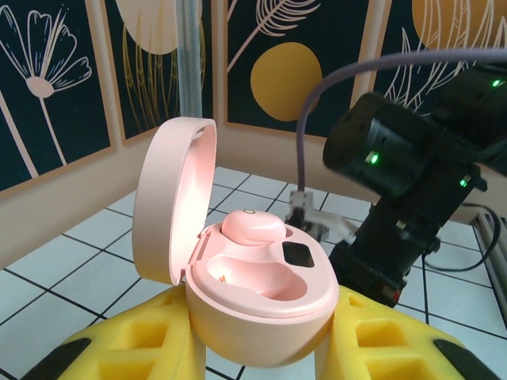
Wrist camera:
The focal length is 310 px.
Measured in 3D, the distance from the pink charging case @ x=261, y=284 to the seated pink earbud @ x=247, y=227 is 1.9 cm.
From one end to the other, the seated pink earbud is roughly 2.0 cm.
Seen from the camera, the seated pink earbud lies at a depth of 9.4 cm.
